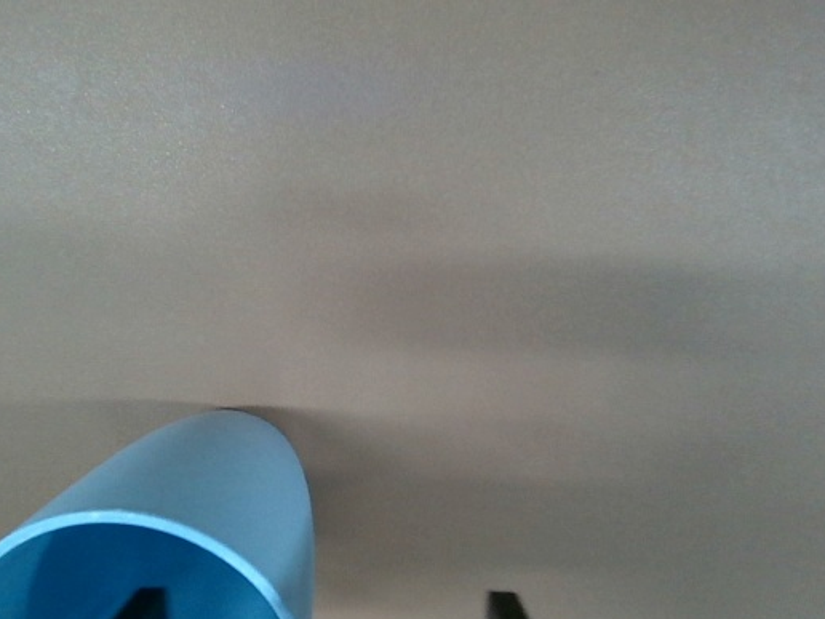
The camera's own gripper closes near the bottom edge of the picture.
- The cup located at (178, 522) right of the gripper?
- Nope
